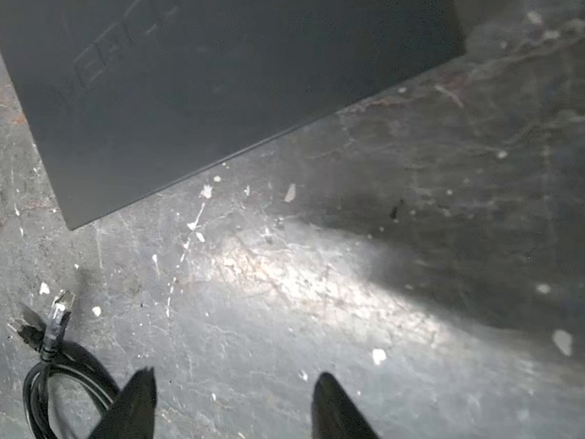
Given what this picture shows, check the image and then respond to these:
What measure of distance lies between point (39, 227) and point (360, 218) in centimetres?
19.4

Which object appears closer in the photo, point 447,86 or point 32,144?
point 447,86

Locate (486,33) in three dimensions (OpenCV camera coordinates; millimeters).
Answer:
(49, -45, 96)

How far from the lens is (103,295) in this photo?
0.187 meters

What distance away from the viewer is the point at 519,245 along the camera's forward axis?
0.356 ft

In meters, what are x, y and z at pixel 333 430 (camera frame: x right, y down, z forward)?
(0.008, 0.044, 0.086)

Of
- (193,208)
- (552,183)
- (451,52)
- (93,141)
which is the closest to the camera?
(451,52)

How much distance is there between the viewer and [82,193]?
0.440ft

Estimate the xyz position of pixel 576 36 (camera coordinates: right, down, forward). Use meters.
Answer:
(0.065, -0.041, 0.091)

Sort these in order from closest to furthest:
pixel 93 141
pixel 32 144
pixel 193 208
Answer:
pixel 93 141
pixel 193 208
pixel 32 144

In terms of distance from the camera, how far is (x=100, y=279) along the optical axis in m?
0.185

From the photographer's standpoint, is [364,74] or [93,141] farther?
[93,141]

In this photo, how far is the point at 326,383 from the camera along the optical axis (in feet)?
0.324

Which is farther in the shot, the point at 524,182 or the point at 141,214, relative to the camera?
the point at 141,214

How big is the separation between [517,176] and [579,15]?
37mm

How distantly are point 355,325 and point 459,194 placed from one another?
0.055m

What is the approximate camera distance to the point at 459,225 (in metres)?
0.112

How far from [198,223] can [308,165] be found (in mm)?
56

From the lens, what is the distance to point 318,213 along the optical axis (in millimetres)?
126

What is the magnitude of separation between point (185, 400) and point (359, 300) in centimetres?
11.3

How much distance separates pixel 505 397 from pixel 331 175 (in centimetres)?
8.1

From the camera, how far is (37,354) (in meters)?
0.237

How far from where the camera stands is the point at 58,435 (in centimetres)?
25.6
